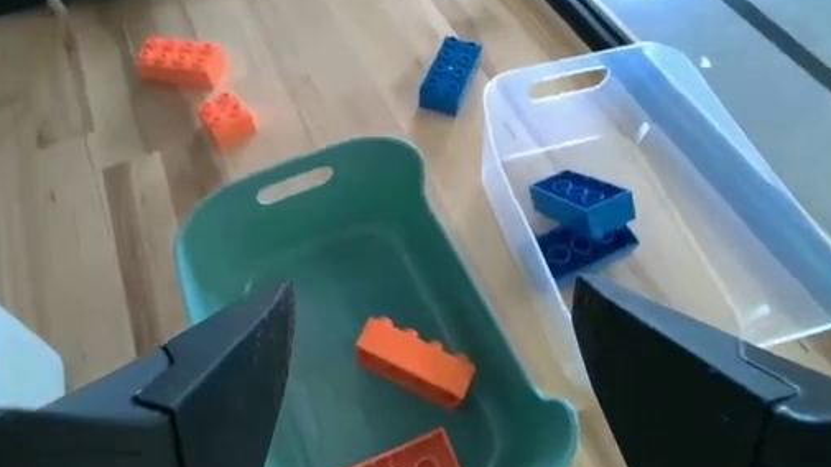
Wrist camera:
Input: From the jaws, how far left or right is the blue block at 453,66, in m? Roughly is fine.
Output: 0.04 meters right.
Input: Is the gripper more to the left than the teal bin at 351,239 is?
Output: No.
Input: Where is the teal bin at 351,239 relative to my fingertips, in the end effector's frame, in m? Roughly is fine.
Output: 0.04 meters left, 0.09 meters down and 0.24 meters forward.
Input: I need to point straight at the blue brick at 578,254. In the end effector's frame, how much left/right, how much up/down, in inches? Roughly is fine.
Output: 4 inches right and 4 inches down.
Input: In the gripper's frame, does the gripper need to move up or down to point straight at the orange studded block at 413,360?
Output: Down.
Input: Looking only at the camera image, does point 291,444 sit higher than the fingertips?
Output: No.
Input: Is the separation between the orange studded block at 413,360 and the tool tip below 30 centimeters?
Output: Yes.
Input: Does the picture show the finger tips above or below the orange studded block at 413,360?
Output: Above.
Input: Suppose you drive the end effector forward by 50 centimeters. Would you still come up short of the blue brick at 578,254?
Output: No.
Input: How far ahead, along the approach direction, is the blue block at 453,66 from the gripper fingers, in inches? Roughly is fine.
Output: 14 inches.
